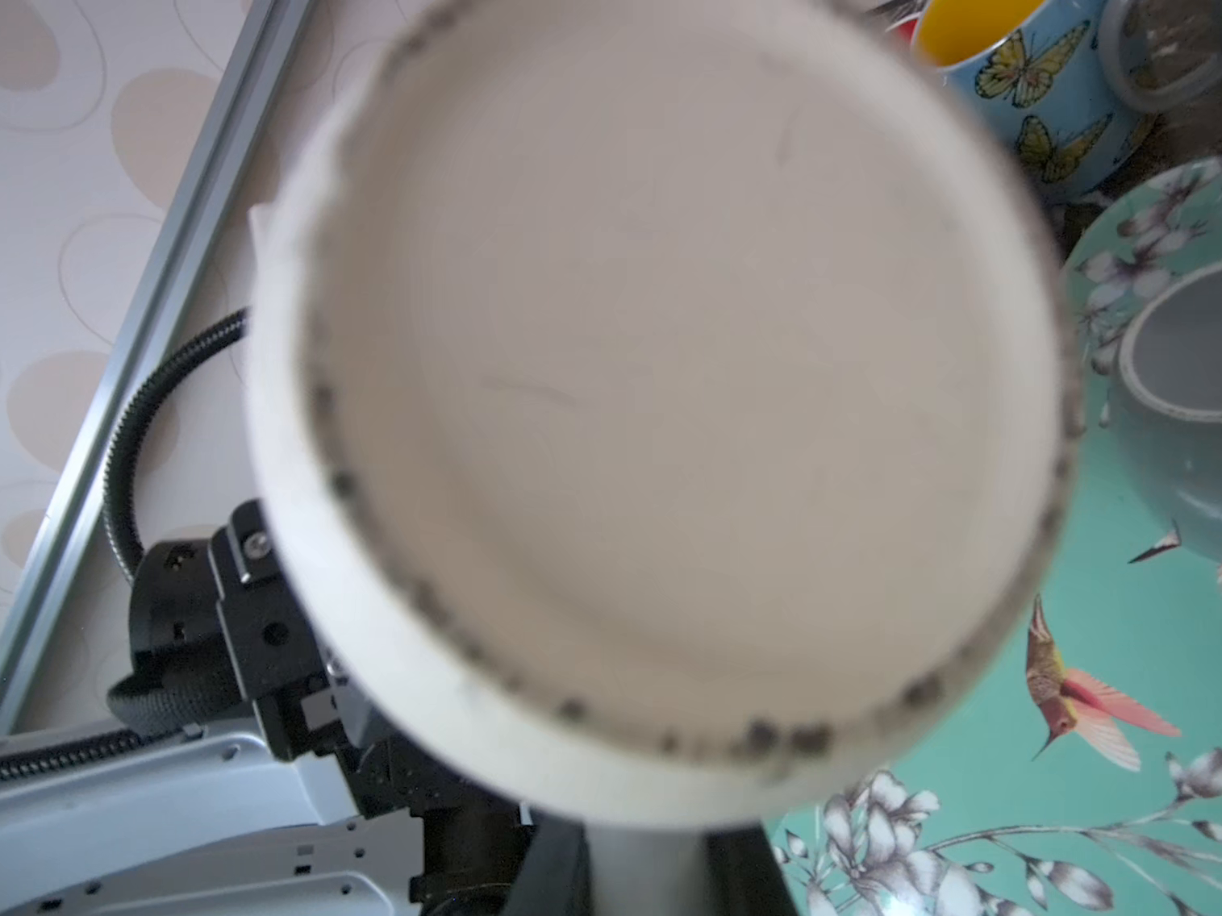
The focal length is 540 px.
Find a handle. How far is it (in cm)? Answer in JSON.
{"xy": [645, 905], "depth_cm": 6.3}
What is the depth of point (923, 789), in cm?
27.4
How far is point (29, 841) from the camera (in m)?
0.210
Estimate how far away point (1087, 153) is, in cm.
29.0
